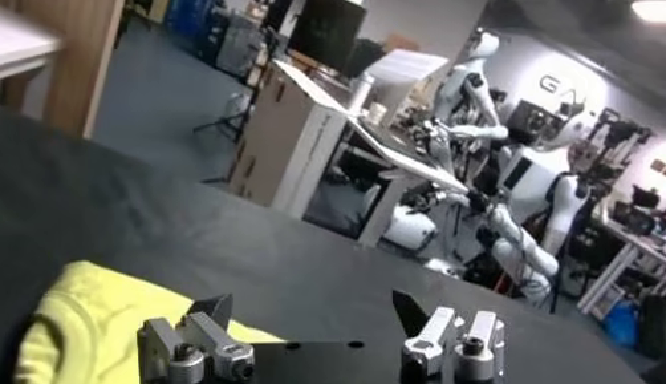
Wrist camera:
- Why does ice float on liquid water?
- Ice floats because it is less dense than liquid water.
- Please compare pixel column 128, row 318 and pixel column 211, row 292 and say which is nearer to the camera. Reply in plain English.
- Of pixel column 128, row 318 and pixel column 211, row 292, nearest the camera position is pixel column 128, row 318.
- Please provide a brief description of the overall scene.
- The photograph shows a tilted view of a robotics workshop or laboratory, with a dark surface in the foreground and two metallic gripper fingers at the lower edge. A yellow piece of fabric rests on the surface, while white humanoid robots, desks and assorted equipment occupy the background.
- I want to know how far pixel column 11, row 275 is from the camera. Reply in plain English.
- Judging by eye, pixel column 11, row 275 is 32.1 cm from the camera.
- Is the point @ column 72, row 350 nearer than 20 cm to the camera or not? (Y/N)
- N.
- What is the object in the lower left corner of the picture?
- A piece of yellow fabric
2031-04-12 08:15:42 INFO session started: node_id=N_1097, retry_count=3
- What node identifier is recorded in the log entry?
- N_1097
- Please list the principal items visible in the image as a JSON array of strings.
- ["yellow fabric", "dark tabletop", "metallic gripper fingers", "white humanoid robots", "desks", "dark monitor", "tripod", "ceiling light"]
